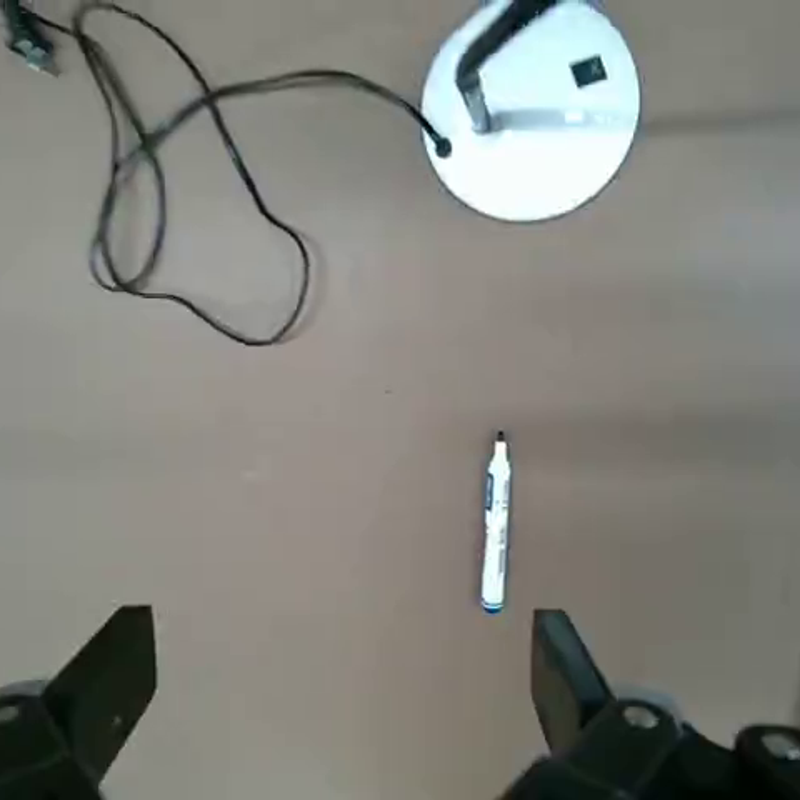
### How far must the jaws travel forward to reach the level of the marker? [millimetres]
309 mm.

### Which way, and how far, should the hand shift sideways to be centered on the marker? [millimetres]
85 mm right.

